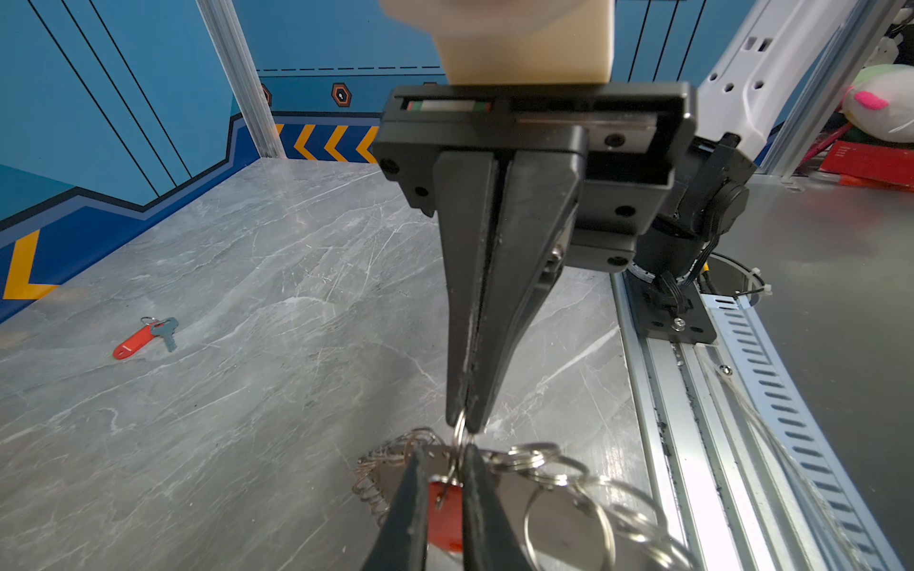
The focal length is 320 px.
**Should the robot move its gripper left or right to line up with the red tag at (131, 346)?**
left

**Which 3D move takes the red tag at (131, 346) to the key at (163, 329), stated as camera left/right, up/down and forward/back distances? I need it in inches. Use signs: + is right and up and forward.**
+0.8, +0.6, +0.6

